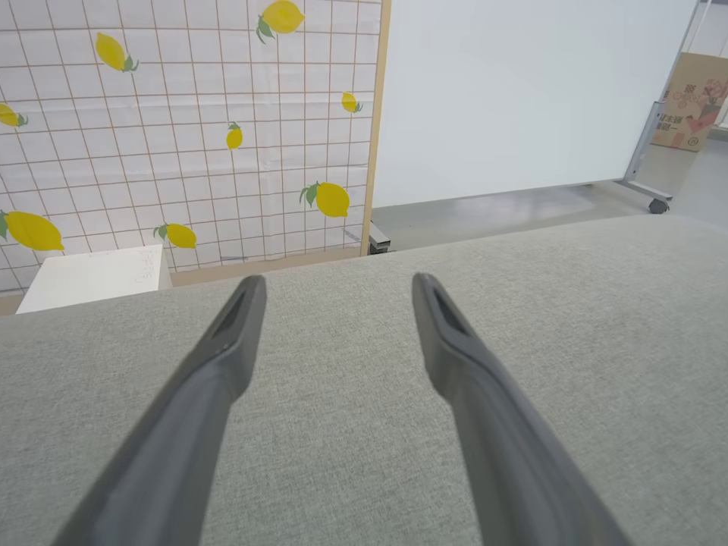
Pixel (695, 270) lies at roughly 37.4 centimetres from the camera.
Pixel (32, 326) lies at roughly 23.8 centimetres from the camera.
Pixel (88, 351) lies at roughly 22.1 centimetres from the camera.
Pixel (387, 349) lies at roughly 24.3 centimetres from the camera.
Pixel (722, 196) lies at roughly 159.1 centimetres from the camera.
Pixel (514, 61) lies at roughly 100.1 centimetres from the camera.
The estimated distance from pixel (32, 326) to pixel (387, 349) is 25.3 centimetres.
